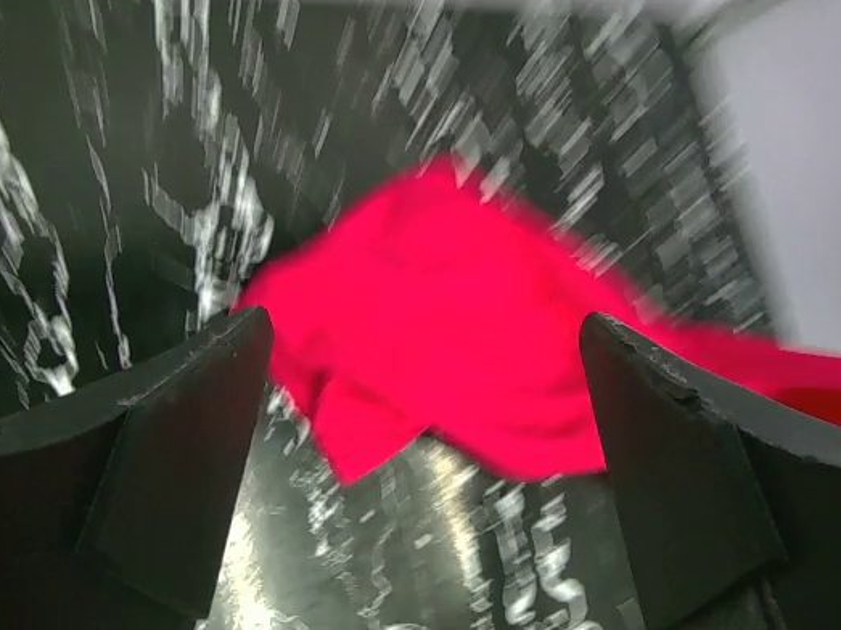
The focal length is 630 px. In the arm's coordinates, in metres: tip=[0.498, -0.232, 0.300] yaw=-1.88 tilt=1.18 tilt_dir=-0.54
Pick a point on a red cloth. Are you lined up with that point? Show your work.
Red cloth: at (433, 315)
Going straight down, the gripper lands at: (204, 379)
Offset right in the picture ≈ 0.158 m
Offset up in the picture ≈ 0.053 m
Picture right, in the arm's axes = (cos(yaw), sin(yaw)) = (cos(-1.88), sin(-1.88)) = (-0.304, -0.953)
Picture up, in the arm's axes = (-sin(yaw), cos(yaw)) = (0.953, -0.304)
Move = offset right × picture right + offset up × picture up = 0.158 × (-0.304, -0.953) + 0.053 × (0.953, -0.304) = (0.002, -0.167) m
New position = tip + move = (0.498, -0.232) + (0.002, -0.167) = (0.500, -0.399) m
Length of the move = √(0.002² + (-0.167)²) = 0.167 m
Lined up (within 0.02 m)? 0.167 ≥ 0.02, so no
